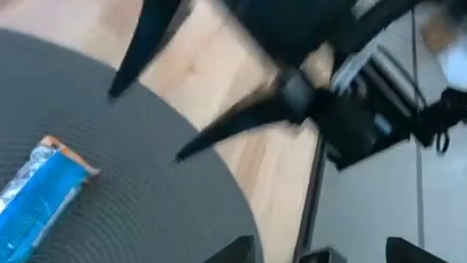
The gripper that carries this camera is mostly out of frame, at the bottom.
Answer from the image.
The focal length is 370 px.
The approach depth from the fingertips to the blue bar @ x=6, y=236 is about 3.5 inches.
Relative to my fingers, the blue bar @ x=6, y=236 is on my left.
